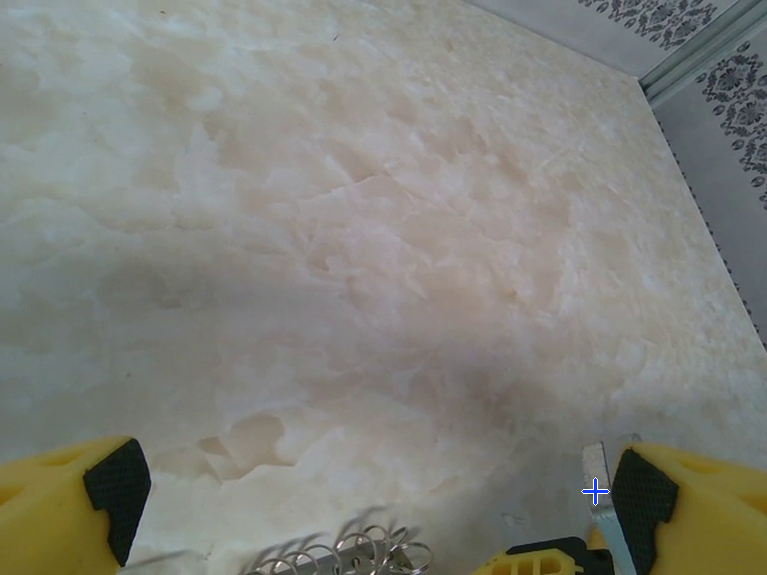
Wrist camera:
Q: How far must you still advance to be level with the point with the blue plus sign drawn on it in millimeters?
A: 47 millimetres.
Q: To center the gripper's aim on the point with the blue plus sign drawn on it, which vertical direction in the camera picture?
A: The answer is down.
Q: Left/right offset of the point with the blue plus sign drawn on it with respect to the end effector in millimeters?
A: Roughly 75 millimetres right.
